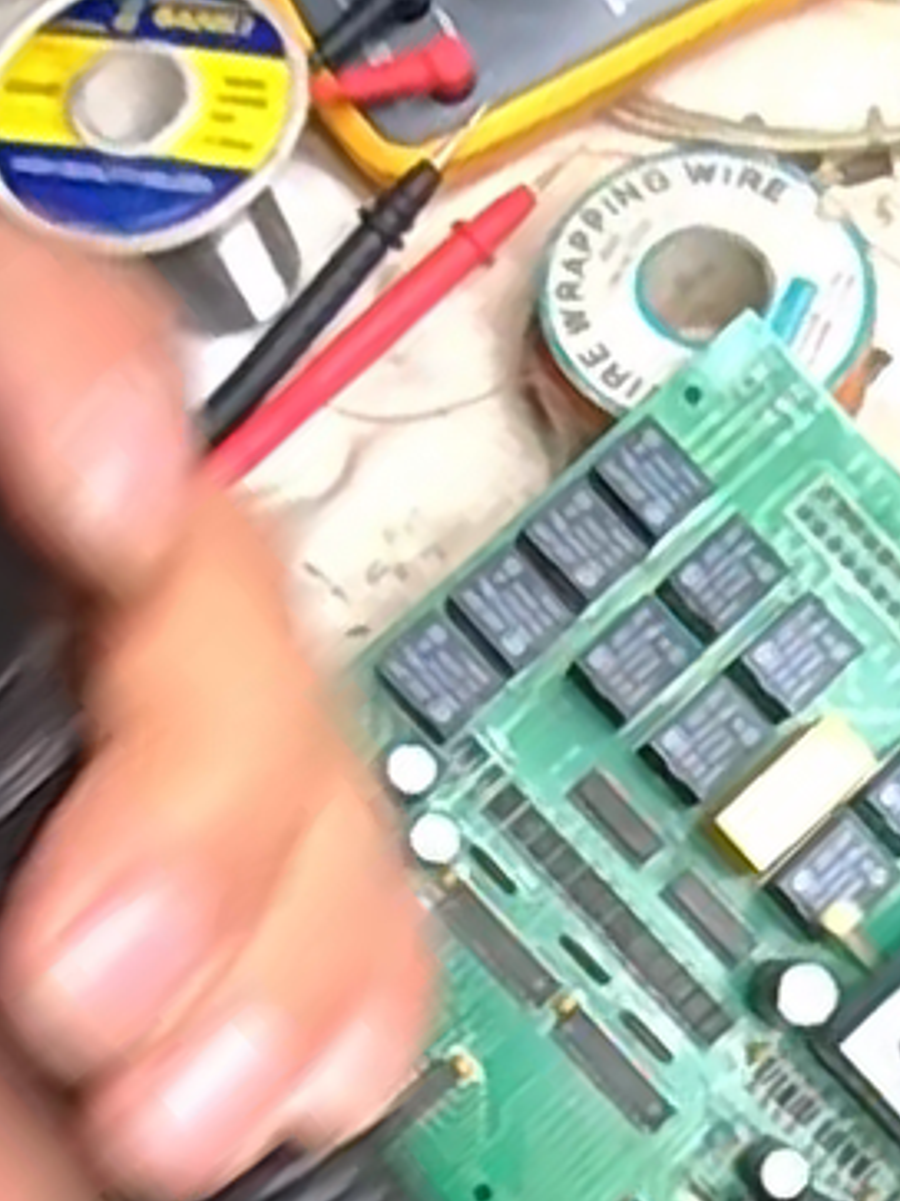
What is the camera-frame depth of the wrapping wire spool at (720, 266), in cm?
40.1
